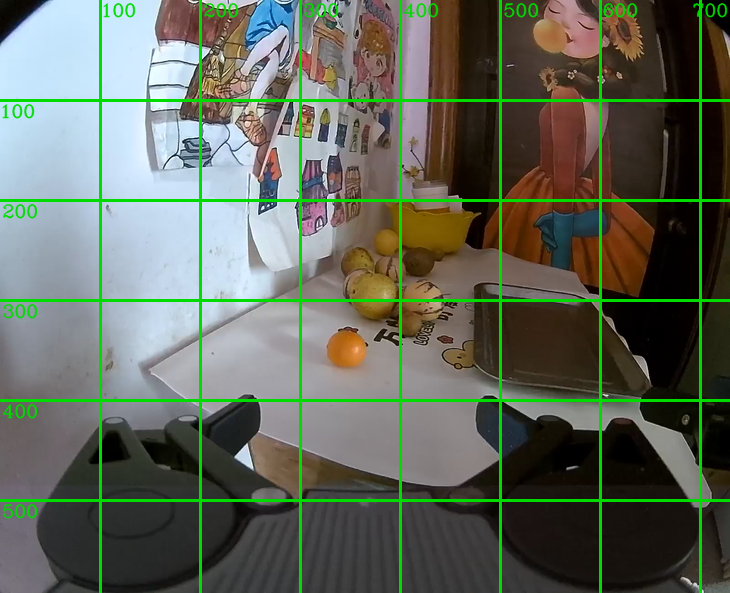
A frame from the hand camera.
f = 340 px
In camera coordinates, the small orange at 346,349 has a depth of 29 centimeters.
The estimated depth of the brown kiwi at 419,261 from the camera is 56 centimeters.
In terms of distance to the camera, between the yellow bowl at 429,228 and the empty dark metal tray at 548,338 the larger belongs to the yellow bowl.
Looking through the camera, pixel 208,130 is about 26 centimeters away.
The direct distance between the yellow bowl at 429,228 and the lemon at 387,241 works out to 10 centimeters.
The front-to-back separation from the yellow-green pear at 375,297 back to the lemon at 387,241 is 30 centimeters.
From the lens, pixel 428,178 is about 82 centimeters away.
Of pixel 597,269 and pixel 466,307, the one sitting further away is pixel 597,269.
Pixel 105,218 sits 19 centimeters from the camera.
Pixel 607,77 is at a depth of 66 centimeters.
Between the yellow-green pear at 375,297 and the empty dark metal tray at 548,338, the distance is 22 centimeters.
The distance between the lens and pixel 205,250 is 31 centimeters.
